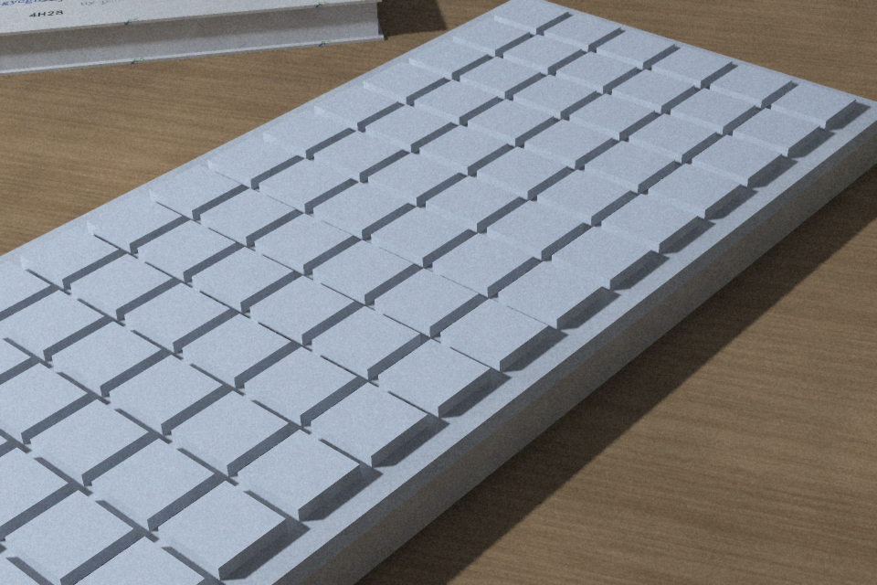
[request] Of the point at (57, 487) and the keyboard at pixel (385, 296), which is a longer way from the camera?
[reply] The keyboard at pixel (385, 296)
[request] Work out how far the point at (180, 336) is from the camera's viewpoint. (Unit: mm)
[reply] Around 307 mm
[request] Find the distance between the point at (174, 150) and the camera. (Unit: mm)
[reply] Around 411 mm
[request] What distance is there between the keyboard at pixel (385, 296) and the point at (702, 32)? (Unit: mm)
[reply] Around 196 mm
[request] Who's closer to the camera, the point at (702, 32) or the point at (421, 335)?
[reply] The point at (421, 335)
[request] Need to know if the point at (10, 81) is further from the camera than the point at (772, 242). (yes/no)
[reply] Yes
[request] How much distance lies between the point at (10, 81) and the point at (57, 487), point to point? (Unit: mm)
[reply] Around 217 mm
